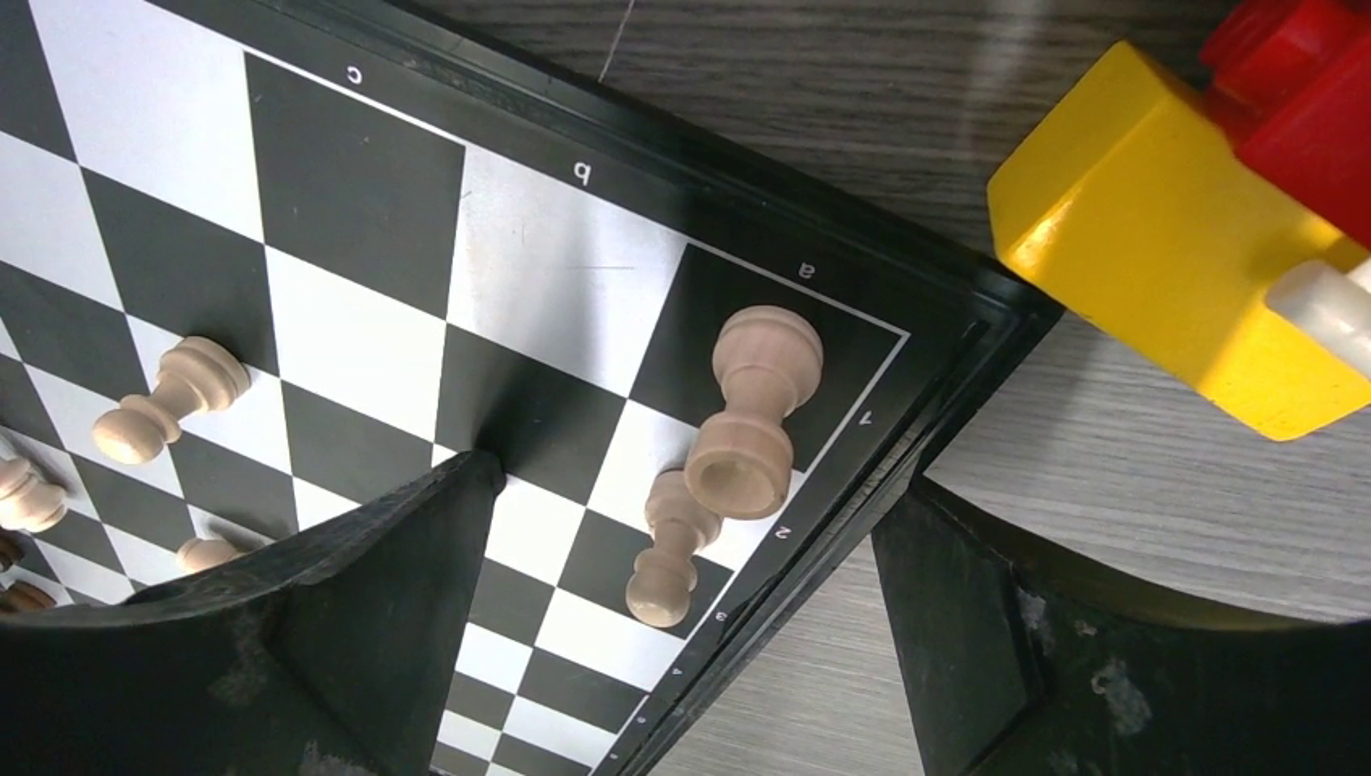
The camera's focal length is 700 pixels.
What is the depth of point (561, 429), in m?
0.142
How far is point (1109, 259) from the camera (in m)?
0.084
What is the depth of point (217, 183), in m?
0.123
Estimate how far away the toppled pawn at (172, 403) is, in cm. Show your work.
True size ≈ 3.0 cm
Edges: (117, 459), (226, 351)
Size in the image = √((226 − 117)² + (459 − 351)²) = 153 px
Distance = focal length × true size / size in the image = 700 × 3.0 / 153 = 13.7 cm
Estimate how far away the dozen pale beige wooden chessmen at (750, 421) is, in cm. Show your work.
True size ≈ 3.4 cm
Edges: (724, 514), (783, 309)
Size in the image = √((783 − 724)² + (514 − 309)²) = 213 px
Distance = focal length × true size / size in the image = 700 × 3.4 / 213 = 11.2 cm
